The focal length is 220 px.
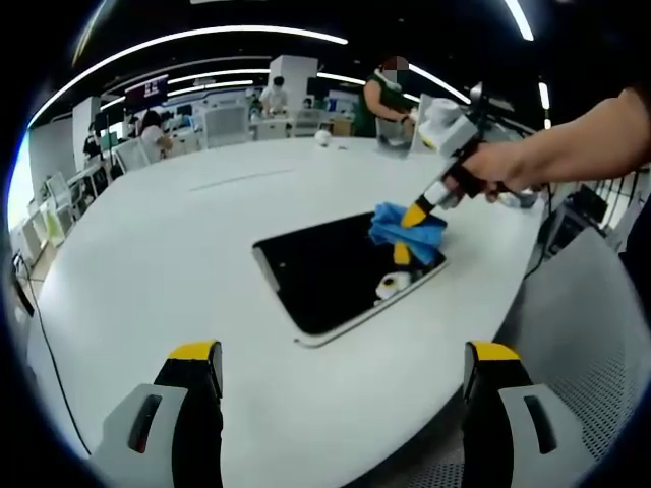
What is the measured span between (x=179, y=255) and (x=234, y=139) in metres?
1.973

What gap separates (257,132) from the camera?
238.2 centimetres

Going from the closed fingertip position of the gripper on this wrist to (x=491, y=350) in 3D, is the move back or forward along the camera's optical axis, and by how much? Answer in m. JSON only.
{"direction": "back", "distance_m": 0.046}

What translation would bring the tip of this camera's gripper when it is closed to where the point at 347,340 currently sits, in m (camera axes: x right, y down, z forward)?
(0.011, 0.031, 0.058)

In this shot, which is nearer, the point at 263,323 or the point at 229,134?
the point at 263,323

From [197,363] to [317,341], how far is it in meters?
0.115

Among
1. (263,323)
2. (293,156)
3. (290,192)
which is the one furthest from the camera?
(293,156)

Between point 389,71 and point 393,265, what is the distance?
1.749m

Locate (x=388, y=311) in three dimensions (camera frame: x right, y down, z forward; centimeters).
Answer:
(5.2, 6.4, 21.2)

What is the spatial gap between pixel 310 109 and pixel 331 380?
346.7 cm

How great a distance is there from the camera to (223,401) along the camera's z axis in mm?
119

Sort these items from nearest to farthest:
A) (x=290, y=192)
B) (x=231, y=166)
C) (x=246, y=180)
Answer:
(x=290, y=192) < (x=246, y=180) < (x=231, y=166)

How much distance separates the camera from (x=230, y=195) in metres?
0.406

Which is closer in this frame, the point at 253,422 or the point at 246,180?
the point at 253,422

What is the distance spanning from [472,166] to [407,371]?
24.4 centimetres

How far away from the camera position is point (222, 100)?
439.5cm

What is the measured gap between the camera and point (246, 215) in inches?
13.47

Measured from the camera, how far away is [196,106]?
410.9 centimetres

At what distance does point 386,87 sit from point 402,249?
1576 mm

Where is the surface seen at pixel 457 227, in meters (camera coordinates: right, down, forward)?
(0.242, -0.044, 0.387)

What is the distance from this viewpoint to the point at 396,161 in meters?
0.820

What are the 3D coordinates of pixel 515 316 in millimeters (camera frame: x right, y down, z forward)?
(240, 91, 207)

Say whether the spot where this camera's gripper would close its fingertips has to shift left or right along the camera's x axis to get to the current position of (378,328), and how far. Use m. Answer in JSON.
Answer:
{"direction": "right", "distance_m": 0.042}

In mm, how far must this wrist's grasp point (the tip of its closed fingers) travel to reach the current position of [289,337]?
72

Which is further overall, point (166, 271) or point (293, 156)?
point (293, 156)

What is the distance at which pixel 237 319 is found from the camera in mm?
184

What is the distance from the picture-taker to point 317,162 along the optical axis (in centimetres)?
66.1
